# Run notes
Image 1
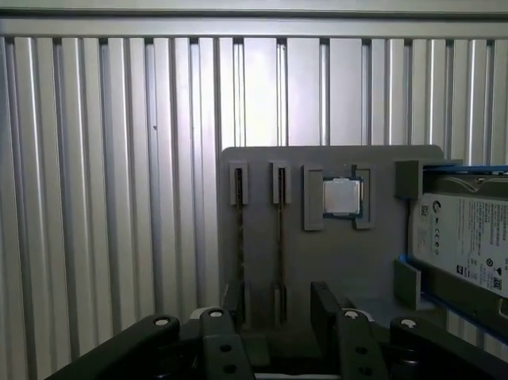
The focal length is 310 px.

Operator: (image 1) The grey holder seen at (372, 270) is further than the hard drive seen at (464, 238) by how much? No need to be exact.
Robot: 8 cm
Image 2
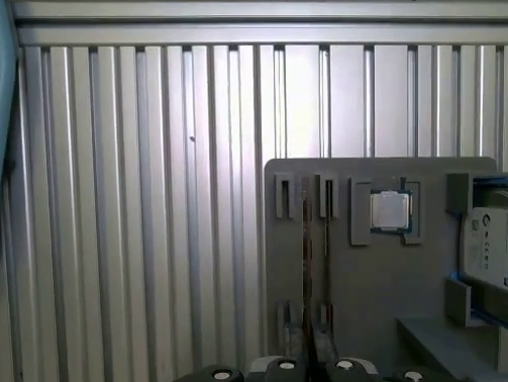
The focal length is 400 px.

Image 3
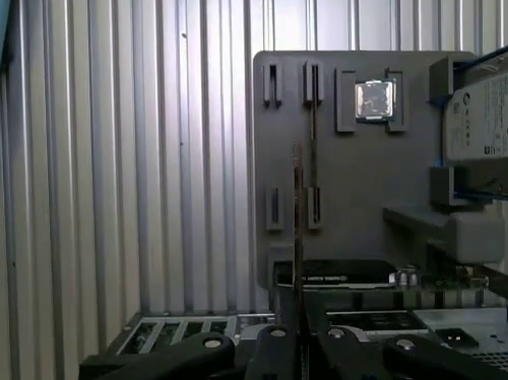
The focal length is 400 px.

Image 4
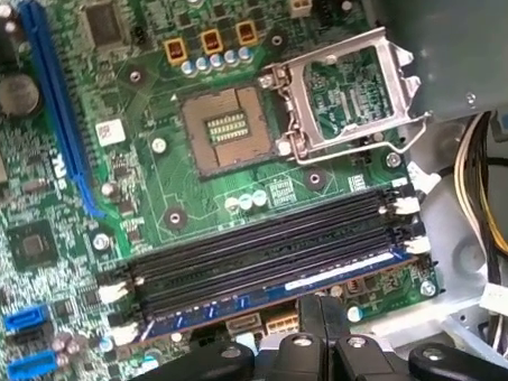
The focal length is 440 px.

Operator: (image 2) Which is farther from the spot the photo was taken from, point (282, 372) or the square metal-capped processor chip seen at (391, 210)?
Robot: the square metal-capped processor chip seen at (391, 210)
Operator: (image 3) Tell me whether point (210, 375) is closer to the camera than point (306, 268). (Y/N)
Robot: Y
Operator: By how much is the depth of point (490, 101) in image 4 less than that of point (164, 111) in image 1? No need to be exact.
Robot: 13 cm
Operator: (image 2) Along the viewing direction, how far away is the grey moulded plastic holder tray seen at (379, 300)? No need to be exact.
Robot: 34 cm
